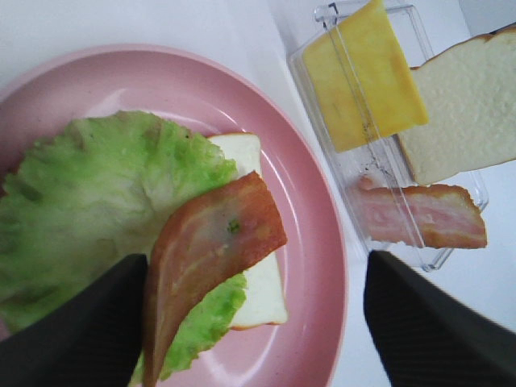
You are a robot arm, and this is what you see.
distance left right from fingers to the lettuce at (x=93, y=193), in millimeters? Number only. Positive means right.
-66
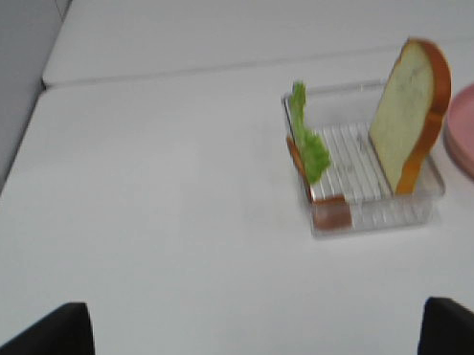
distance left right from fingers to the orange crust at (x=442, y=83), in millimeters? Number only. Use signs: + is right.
+174
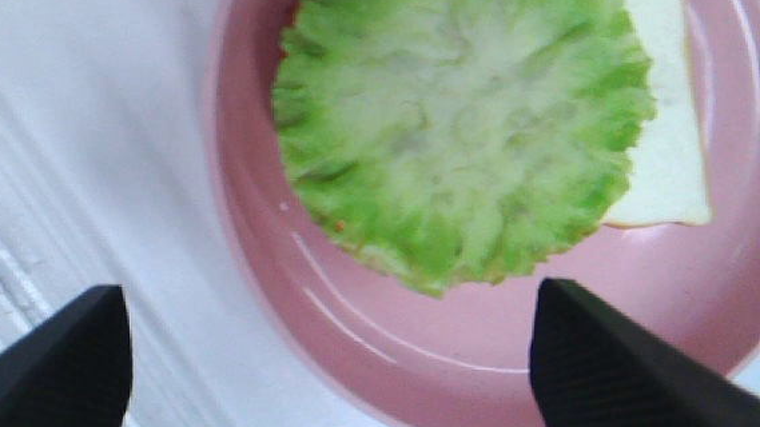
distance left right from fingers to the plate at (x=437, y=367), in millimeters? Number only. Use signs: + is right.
+39
